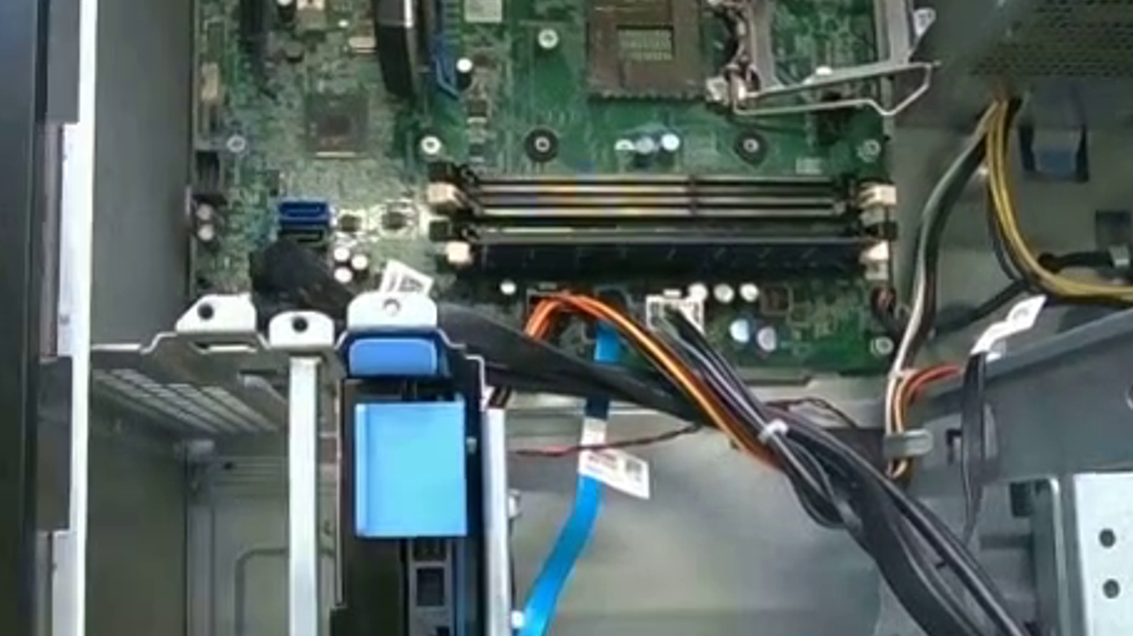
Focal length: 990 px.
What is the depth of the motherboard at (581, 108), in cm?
34.9
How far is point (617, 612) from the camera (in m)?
0.351
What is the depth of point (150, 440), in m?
0.300
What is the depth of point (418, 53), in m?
0.308
